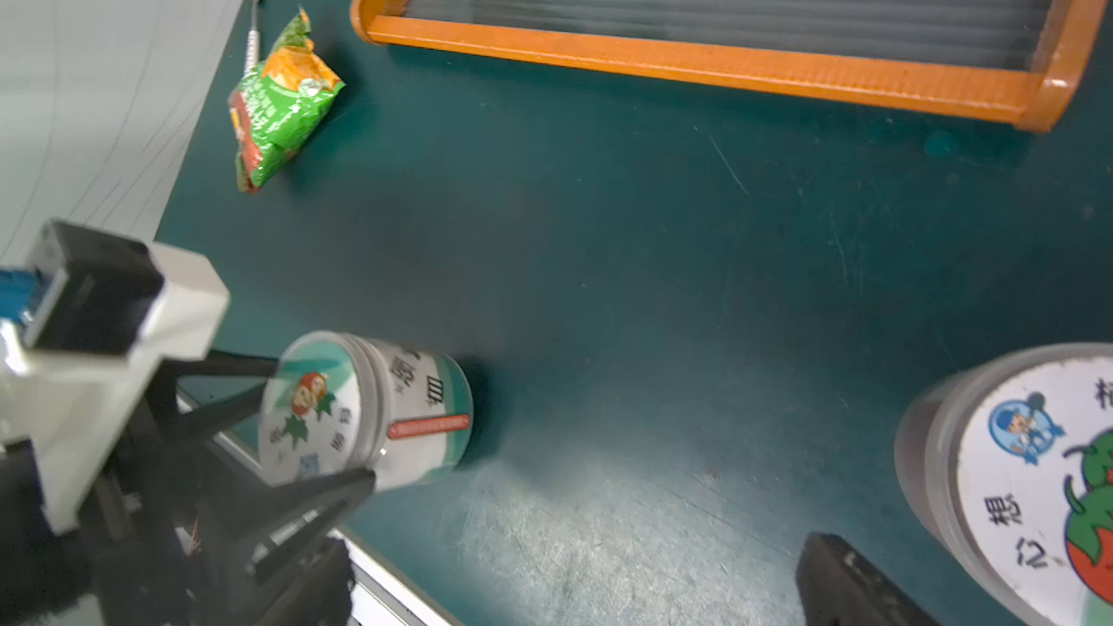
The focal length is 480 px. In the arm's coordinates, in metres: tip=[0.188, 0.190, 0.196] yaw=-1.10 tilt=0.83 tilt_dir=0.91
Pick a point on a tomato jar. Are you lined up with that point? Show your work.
Tomato jar: at (1085, 495)
Spot straight below the gripper: (718, 488)
Gap right in the image ≈ 0.117 m
Gap up in the image ≈ 0.009 m
Image right, in the arm's axes = (cos(yaw), sin(yaw)) = (cos(-1.10), sin(-1.10)) = (0.454, -0.891)
Image up, in the arm's axes = (-sin(yaw), cos(yaw)) = (0.891, 0.454)
Move = gap right × image right + gap up × image up = 0.117 × (0.454, -0.891) + 0.009 × (0.891, 0.454) = (0.061, -0.100) m
Goal = tip + move = (0.188, 0.190) + (0.061, -0.100) = (0.249, 0.090) m
Length of the move = √(0.061² + (-0.100)²) = 0.117 m
Lined up (within 0.02 m)? 0.117 ≥ 0.02, so no
